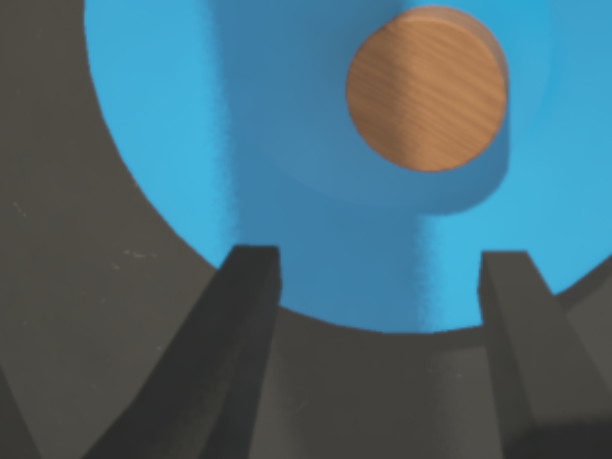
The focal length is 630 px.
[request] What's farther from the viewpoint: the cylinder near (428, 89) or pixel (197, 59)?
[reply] Pixel (197, 59) is further away.
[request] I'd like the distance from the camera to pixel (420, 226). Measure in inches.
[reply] Roughly 8.8 in.
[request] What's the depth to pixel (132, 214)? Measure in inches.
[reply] 11.1 in, roughly.
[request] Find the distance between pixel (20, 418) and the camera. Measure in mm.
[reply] The depth is 2410 mm.
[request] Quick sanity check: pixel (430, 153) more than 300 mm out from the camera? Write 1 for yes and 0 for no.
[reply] 0
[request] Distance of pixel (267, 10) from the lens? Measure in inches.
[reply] Close to 8.2 in.
